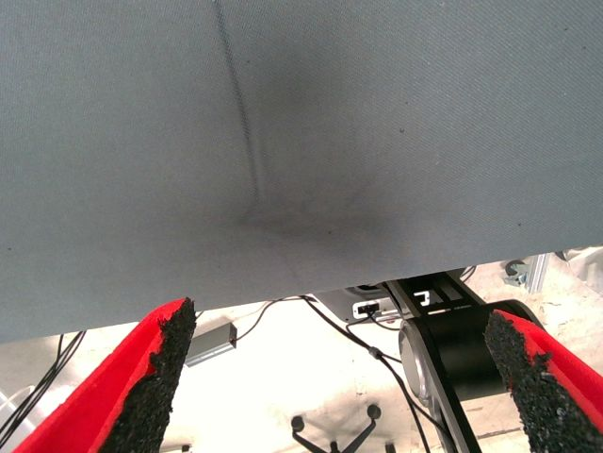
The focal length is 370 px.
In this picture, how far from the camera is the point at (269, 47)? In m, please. Roughly 0.146 meters from the viewpoint.
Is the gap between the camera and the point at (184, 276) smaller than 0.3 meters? Yes.
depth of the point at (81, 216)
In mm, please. Estimated at 175 millimeters.
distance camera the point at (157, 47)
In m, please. 0.142 meters or so.
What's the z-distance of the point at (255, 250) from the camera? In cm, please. Roughly 19.7 centimeters from the viewpoint.
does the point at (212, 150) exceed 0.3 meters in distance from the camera No.
